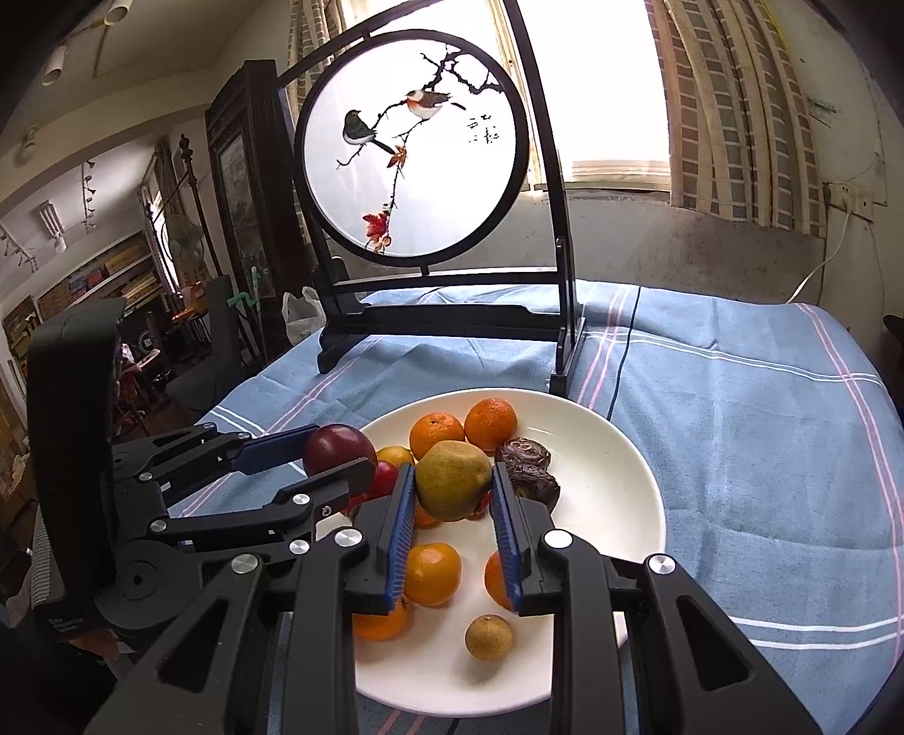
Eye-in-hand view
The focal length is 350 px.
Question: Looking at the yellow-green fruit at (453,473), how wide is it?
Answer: 24 mm.

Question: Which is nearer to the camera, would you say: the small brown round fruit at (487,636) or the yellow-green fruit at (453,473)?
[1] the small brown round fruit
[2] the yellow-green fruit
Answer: 2

